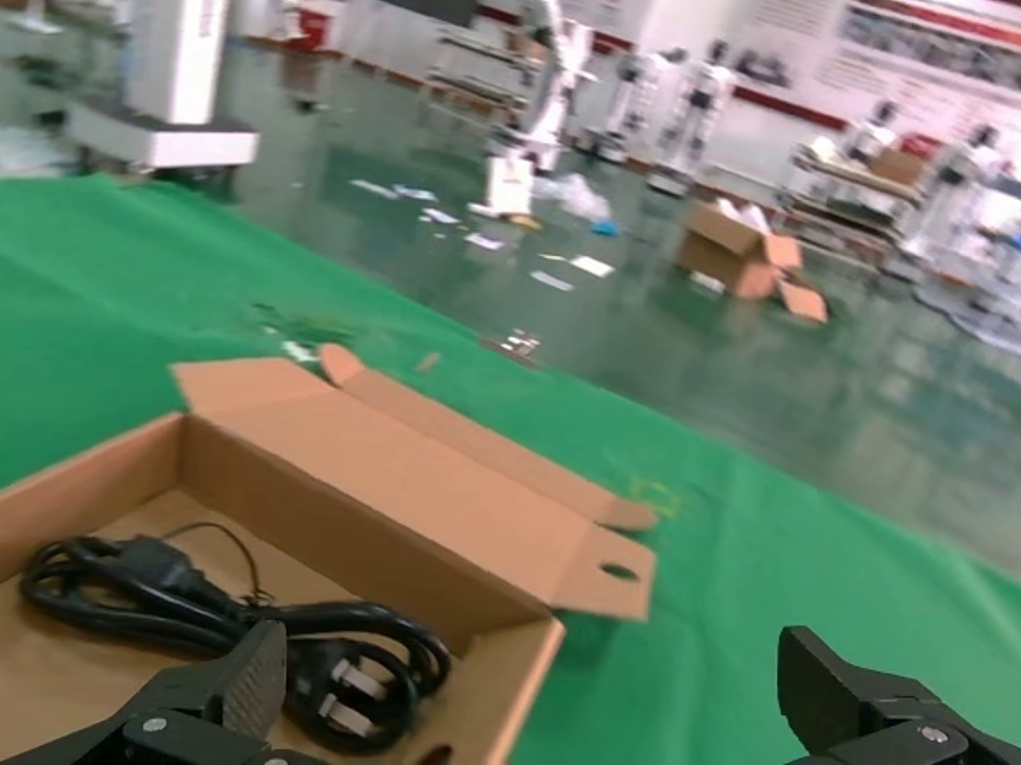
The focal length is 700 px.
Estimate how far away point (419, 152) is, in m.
4.77
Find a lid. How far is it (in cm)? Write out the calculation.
Position in the image: (343, 446)
Endpoints: (184, 366), (647, 605)
Size in the image = sqrt((647 - 184)^2 + (605 - 366)^2) = 521 px
True size ≈ 31.7 cm
Distance = focal length * true size / size in the image = 700 * 31.7 / 521 = 42.6 cm
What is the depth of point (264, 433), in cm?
41.3
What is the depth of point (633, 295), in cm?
359.4
